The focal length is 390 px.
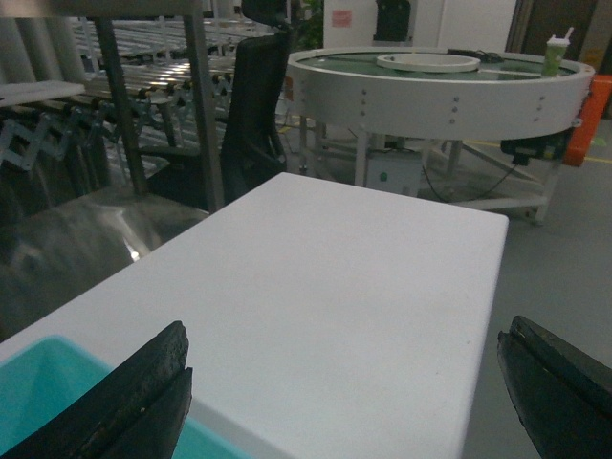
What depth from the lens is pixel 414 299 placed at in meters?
0.510

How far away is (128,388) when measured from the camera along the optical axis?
7.4 centimetres

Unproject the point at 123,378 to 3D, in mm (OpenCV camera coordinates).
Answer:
(-38, 28, 76)

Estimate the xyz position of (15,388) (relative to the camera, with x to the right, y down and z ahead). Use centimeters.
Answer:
(-22.4, 11.2, 28.8)

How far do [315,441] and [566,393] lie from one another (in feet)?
0.980

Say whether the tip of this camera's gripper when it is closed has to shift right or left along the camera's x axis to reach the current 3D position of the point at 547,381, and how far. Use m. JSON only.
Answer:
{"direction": "right", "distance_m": 0.043}

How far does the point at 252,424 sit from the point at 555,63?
214.5 cm

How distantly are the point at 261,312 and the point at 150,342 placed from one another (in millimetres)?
405

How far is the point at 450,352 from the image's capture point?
0.428 meters

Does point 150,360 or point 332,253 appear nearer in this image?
point 150,360

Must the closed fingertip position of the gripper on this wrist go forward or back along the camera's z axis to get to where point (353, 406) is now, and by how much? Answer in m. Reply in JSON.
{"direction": "forward", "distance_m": 0.267}

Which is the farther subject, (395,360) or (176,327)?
(395,360)

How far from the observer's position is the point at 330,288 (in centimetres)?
53.0

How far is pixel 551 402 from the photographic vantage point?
8.5cm

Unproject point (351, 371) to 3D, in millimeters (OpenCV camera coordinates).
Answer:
(38, 139, 404)

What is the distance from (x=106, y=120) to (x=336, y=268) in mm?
1395

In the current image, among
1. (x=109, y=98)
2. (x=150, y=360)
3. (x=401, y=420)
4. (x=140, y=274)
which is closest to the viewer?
(x=150, y=360)

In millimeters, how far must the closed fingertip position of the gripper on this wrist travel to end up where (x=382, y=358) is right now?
344

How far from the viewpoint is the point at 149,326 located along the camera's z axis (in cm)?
46.1

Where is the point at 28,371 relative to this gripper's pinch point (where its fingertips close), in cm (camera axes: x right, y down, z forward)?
(-22.7, 7.8, 19.2)

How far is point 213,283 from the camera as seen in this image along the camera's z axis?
536 millimetres

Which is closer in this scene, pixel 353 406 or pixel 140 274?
pixel 353 406

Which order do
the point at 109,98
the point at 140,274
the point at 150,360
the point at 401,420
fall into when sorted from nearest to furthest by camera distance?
the point at 150,360 < the point at 401,420 < the point at 140,274 < the point at 109,98

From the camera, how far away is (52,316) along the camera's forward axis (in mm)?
473

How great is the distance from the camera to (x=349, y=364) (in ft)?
1.351

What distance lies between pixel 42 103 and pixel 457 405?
169.4 cm

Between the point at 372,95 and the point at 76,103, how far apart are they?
1.177 m
